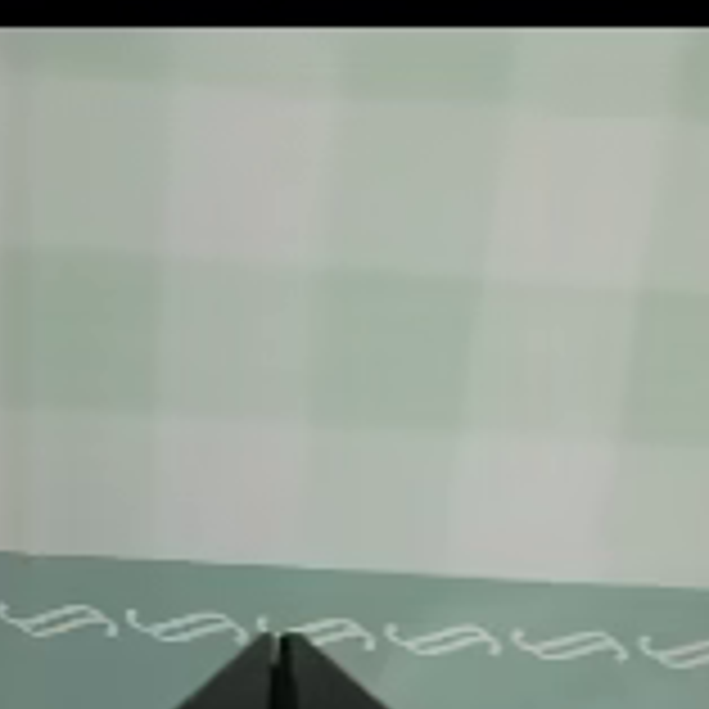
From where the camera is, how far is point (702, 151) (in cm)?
28.2

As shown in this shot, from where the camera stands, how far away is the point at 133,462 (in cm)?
27.9

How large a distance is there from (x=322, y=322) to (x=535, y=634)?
4.43 inches

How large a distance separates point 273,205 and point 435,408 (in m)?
0.071

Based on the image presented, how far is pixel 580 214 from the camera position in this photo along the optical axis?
282 mm

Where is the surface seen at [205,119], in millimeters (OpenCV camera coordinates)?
(-38, -59, 265)

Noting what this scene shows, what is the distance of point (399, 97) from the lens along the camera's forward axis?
0.884 feet

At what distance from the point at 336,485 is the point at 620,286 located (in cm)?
9.3

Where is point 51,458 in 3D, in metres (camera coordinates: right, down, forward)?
(-0.083, 0.028, 0.276)

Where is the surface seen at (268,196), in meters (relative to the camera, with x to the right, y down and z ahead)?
(-0.022, -0.040, 0.271)

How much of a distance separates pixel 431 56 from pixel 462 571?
0.457 ft

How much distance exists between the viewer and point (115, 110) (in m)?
0.262

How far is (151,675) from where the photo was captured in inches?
11.41

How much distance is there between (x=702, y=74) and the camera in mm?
278

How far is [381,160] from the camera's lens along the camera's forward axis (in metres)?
0.272

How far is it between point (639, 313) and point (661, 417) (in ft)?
0.101

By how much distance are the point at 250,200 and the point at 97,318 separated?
0.165 feet

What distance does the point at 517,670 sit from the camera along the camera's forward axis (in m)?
0.305
